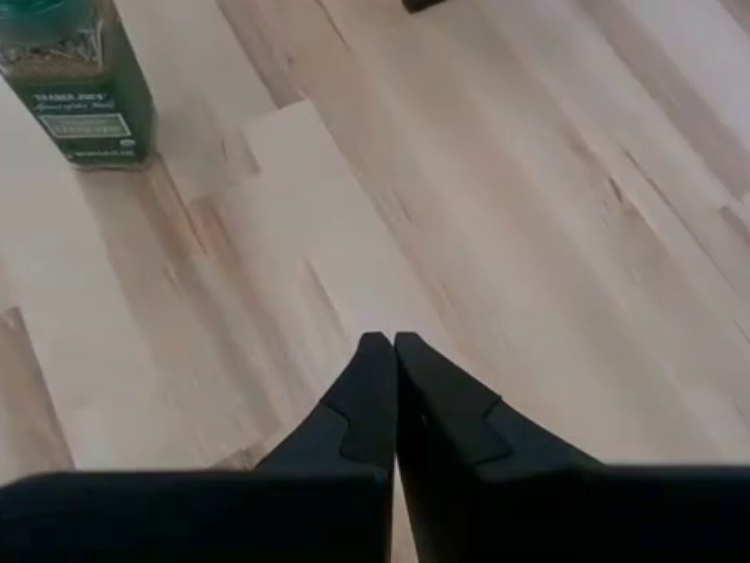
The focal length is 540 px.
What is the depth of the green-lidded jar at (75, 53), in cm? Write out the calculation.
True size ≈ 4.9 cm
Edges: (12, 85), (123, 30)
Size in pixels = sqrt((123 - 12)^2 + (85 - 30)^2) = 124 px
Distance = focal length * true size / size in pixels = 540 * 4.9 / 124 = 21.3 cm
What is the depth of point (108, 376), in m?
0.249
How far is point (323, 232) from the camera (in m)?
0.280
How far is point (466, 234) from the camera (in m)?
0.286
